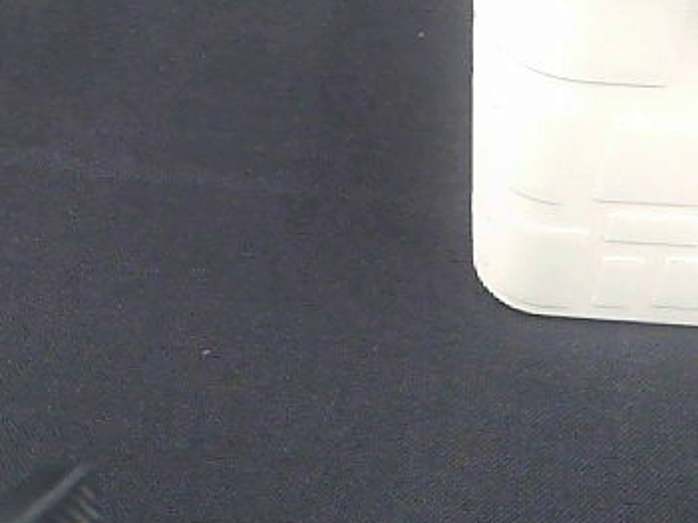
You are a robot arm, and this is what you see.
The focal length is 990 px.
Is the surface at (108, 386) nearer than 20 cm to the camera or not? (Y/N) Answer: N.
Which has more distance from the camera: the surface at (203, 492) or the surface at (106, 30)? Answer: surface at (106, 30)
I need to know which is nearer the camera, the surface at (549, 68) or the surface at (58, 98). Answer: surface at (549, 68)
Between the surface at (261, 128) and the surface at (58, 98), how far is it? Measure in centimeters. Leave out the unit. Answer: 10.8
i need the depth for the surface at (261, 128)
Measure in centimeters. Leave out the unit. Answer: 51.2
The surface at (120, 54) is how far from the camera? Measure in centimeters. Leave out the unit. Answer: 55.0
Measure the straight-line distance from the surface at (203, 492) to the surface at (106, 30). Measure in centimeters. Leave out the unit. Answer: 29.0
